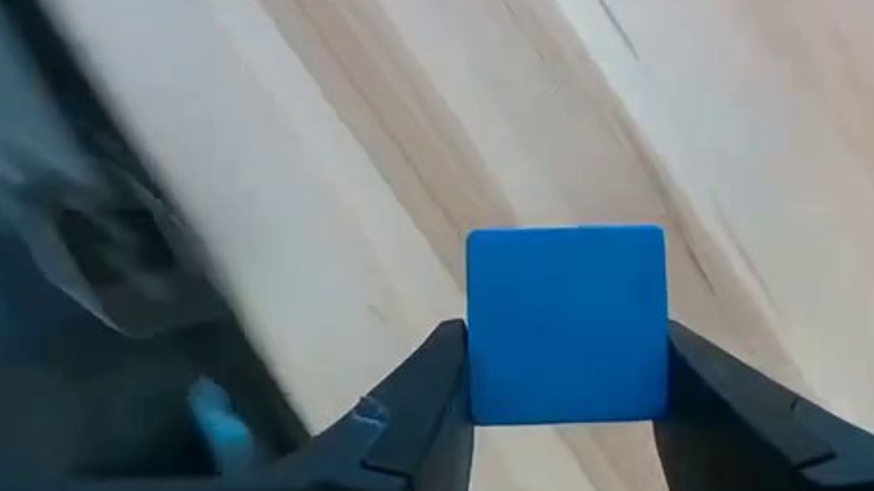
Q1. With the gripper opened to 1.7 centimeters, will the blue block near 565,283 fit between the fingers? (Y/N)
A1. N

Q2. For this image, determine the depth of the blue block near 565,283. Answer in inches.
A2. 4

